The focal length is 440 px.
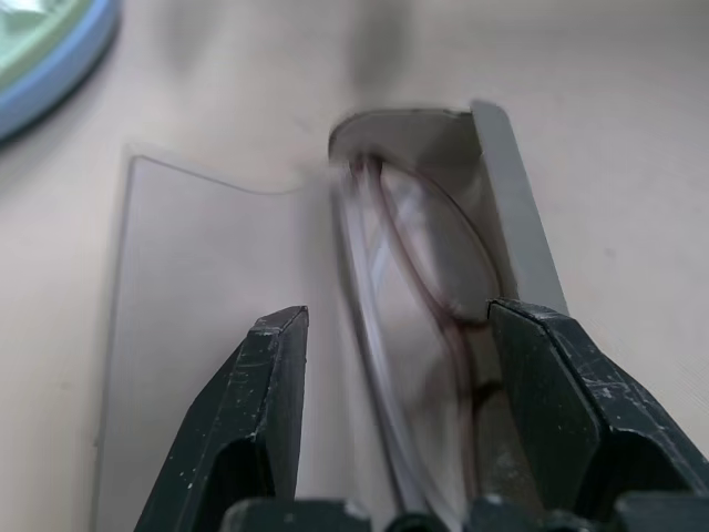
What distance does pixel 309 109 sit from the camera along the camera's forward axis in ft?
0.585

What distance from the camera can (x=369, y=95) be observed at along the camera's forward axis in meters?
0.178

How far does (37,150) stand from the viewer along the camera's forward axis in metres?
0.184

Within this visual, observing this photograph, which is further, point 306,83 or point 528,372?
point 306,83

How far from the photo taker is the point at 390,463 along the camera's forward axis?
4.73 inches

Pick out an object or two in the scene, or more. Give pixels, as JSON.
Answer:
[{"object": "glasses", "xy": [432, 278]}]

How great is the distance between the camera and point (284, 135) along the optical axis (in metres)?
0.174

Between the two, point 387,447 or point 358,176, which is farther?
point 358,176

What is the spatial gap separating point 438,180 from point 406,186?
12 millimetres

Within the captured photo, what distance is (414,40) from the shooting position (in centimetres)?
18.7

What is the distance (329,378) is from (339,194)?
0.067 m

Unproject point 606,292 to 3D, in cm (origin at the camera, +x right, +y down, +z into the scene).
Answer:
(8.2, 0.8, 14.2)

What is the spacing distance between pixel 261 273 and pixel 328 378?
0.043 metres

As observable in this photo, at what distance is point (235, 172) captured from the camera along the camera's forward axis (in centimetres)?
16.9

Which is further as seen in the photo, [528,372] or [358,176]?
[358,176]

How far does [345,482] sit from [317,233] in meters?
0.080

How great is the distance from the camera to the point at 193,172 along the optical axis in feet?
0.559

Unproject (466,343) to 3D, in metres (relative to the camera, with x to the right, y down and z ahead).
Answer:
(0.034, 0.023, 0.133)
